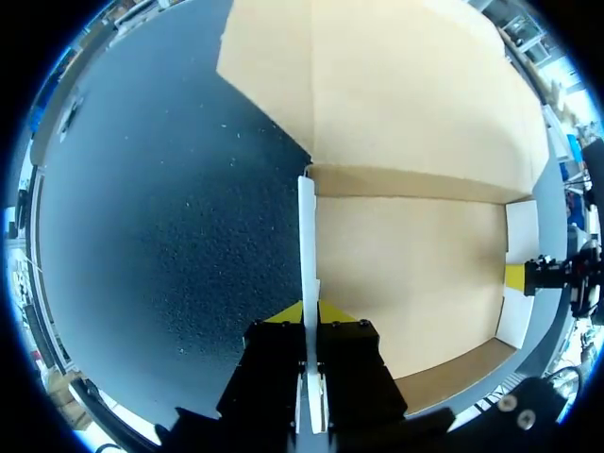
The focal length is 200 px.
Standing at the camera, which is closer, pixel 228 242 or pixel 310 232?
pixel 310 232

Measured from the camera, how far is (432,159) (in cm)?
10.7

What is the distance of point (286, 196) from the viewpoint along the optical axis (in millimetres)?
107

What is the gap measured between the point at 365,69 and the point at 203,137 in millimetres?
126

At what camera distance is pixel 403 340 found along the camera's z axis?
10.8 cm

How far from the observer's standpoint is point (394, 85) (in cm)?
10.6

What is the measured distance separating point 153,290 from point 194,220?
0.203 ft

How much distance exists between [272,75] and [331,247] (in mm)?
128

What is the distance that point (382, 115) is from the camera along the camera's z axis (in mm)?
105

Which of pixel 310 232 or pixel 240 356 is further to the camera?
pixel 240 356

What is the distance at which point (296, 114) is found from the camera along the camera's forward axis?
108mm

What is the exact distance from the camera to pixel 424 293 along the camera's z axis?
0.363 ft

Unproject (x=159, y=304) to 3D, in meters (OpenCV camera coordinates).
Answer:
(-0.105, 0.050, 0.102)

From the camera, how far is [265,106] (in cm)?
10.7

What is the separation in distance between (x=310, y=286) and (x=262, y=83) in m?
0.134

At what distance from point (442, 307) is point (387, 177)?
0.316ft

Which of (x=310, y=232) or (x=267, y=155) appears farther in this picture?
(x=267, y=155)

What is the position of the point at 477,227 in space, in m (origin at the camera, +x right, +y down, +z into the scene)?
(0.127, -0.004, 0.112)

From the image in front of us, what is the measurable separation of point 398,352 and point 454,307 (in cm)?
5.3

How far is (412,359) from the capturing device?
108mm

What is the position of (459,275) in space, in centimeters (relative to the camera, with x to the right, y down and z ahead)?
(10.8, 3.0, 11.2)
